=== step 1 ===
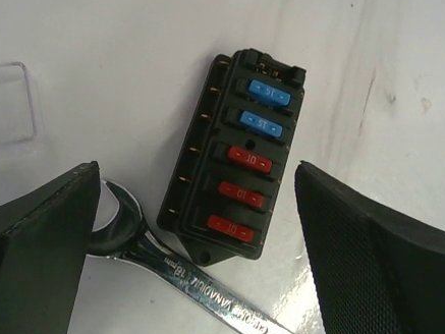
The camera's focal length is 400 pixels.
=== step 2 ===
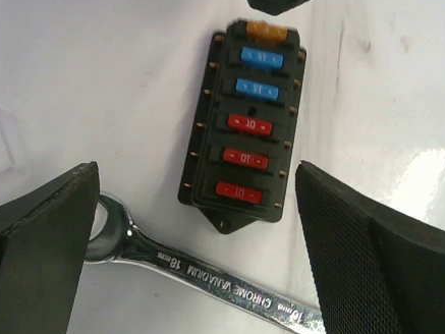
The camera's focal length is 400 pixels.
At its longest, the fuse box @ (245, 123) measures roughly 10 centimeters.
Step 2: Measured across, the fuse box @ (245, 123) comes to 5 centimeters.
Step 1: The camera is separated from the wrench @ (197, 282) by 19 centimeters.
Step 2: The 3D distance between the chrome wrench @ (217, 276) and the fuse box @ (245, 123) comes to 8 centimeters.
